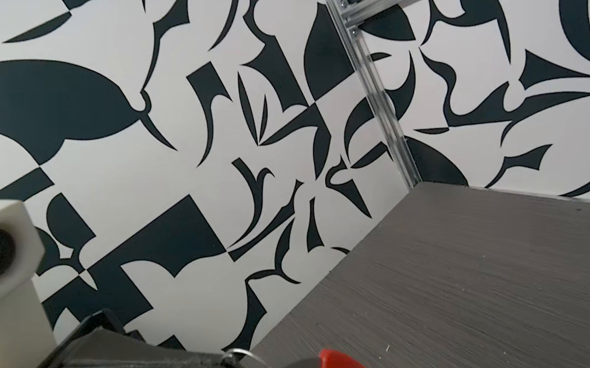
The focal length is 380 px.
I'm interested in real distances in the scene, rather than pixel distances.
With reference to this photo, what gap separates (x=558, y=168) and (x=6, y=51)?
0.91m

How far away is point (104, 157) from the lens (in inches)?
25.86

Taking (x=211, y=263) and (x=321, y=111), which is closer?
(x=211, y=263)

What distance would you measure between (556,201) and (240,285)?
607 millimetres

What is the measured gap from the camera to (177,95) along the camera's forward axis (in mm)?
704

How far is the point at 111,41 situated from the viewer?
0.65 m

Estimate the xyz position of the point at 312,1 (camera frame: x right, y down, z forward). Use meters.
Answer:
(0.037, -0.370, 0.813)

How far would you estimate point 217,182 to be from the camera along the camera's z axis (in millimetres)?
752

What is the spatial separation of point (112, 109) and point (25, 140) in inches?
5.20

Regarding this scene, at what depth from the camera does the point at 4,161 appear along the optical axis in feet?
1.95

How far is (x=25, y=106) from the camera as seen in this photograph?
23.68 inches

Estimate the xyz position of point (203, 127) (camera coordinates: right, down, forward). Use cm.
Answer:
(-17.5, -10.2, 73.1)

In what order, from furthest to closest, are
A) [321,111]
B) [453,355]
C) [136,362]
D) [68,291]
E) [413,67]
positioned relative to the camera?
[321,111]
[413,67]
[68,291]
[453,355]
[136,362]

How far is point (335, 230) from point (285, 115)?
28.0cm

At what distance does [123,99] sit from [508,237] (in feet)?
2.26

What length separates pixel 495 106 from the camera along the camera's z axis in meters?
0.67

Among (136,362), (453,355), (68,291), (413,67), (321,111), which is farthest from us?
(321,111)

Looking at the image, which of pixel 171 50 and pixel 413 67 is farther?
pixel 413 67

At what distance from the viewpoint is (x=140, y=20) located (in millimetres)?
665

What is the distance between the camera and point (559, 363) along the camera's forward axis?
422mm

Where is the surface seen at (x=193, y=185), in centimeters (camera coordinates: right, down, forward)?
(-19.5, 0.4, 73.1)

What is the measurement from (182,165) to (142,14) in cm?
25.6
